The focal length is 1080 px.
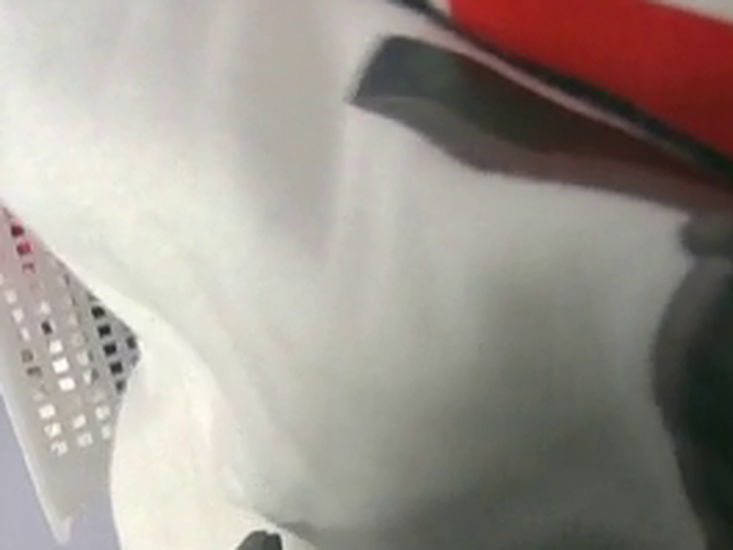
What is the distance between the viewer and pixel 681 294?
3.98 inches

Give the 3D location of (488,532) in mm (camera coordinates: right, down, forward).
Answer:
(14, 30, 122)

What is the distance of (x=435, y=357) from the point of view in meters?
0.12

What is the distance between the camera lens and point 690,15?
0.12m

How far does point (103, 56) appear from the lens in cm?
15.7

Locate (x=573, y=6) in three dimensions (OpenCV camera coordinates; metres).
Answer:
(0.025, -0.031, 0.135)

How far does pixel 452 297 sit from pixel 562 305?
0.01 metres

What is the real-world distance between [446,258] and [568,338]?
0.02m

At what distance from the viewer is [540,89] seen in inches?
5.60

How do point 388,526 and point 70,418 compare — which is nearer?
point 388,526

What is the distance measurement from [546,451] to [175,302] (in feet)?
0.20

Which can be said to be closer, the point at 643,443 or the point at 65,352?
the point at 643,443

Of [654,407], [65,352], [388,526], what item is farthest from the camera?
[65,352]

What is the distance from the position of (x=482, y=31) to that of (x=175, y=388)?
0.07m

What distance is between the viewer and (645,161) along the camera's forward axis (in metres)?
0.12

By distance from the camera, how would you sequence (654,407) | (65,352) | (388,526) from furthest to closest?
(65,352) → (388,526) → (654,407)

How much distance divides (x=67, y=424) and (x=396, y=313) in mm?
466

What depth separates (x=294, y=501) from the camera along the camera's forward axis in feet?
0.47

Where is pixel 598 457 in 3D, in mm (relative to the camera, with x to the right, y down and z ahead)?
(24, 19, 111)

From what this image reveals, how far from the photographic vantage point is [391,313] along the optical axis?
128 millimetres

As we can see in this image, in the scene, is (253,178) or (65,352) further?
(65,352)

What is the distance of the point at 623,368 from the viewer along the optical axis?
10.7 cm
